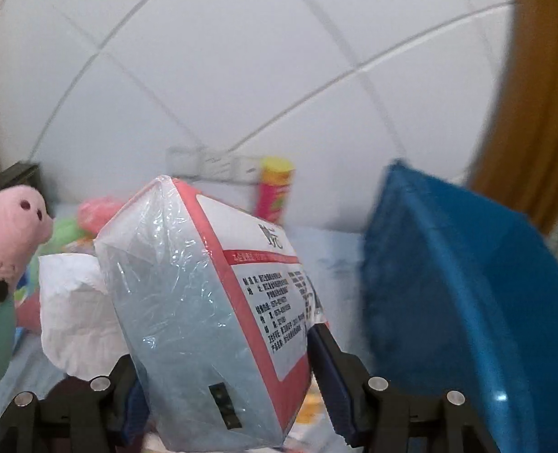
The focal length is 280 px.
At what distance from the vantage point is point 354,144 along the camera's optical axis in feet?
2.21

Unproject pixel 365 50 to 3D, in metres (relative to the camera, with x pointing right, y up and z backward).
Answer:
(0.211, 0.405, -0.532)

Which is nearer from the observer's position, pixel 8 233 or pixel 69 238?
pixel 8 233

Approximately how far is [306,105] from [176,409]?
25.51 inches

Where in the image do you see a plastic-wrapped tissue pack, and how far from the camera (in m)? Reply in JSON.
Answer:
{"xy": [209, 317], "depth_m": 0.069}

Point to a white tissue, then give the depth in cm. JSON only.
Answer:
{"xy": [73, 308], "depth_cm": 9.0}

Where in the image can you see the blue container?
(487, 317)

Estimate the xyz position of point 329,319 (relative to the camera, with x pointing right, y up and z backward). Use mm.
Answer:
(105, -183, -536)

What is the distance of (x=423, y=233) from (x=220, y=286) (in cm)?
32.9

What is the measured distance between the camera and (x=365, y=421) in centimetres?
6.1

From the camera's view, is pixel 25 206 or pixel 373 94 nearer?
pixel 25 206

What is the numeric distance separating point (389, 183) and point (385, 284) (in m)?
0.18

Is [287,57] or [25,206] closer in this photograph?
[25,206]

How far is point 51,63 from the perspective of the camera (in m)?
0.45

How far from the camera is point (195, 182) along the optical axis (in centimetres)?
69.8

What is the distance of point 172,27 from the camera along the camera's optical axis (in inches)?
18.56

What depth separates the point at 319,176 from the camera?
2.374 feet

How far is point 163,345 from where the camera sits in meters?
0.07

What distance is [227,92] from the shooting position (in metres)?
0.58

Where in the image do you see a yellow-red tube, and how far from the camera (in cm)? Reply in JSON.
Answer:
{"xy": [275, 194], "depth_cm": 60.1}

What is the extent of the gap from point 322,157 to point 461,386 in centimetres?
59.8
